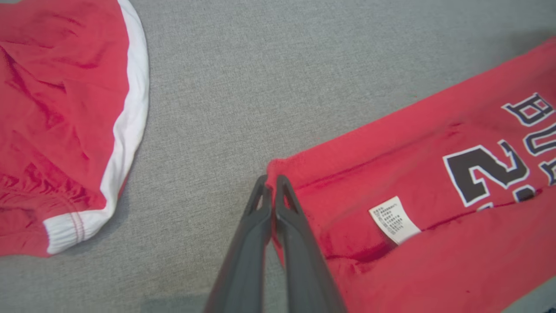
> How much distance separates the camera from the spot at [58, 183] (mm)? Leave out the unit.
135
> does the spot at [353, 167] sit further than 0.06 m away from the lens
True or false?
true
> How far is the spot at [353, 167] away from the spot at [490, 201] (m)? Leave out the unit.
0.118
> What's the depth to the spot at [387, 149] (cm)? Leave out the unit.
16.0
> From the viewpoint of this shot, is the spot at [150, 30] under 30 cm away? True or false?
true
